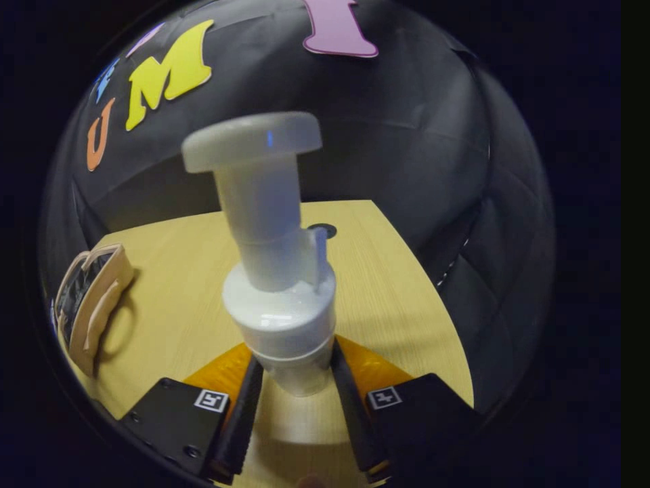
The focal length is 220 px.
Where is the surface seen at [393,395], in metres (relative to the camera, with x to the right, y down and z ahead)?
(0.032, 0.069, 0.069)

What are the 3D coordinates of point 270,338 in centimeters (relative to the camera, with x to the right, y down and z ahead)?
(-2.0, 4.1, 7.7)

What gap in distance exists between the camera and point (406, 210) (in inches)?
25.70

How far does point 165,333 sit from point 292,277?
279 millimetres

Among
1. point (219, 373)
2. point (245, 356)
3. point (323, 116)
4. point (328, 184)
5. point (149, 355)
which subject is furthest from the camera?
point (328, 184)

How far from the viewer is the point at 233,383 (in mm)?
80

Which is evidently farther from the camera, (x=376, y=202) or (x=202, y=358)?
(x=376, y=202)

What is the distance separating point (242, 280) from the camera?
8.5cm

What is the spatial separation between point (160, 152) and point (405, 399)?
0.762 m

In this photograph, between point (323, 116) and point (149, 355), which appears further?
point (323, 116)

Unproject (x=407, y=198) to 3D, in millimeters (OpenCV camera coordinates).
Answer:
(251, -158, 627)

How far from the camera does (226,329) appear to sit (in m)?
0.240

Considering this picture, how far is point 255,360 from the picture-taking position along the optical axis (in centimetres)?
10.6

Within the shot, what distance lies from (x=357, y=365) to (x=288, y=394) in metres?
0.117

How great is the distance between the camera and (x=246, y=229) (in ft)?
0.210

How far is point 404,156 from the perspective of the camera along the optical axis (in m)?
0.549

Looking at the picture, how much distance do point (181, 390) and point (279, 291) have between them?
6.9 centimetres

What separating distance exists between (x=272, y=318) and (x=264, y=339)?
1.3 centimetres

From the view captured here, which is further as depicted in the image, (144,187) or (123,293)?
(144,187)

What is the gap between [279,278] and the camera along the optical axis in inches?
3.02

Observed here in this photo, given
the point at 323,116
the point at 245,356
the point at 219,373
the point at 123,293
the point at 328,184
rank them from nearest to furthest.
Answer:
the point at 219,373
the point at 245,356
the point at 123,293
the point at 323,116
the point at 328,184

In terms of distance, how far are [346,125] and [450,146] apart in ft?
1.042

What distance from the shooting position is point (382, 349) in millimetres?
221
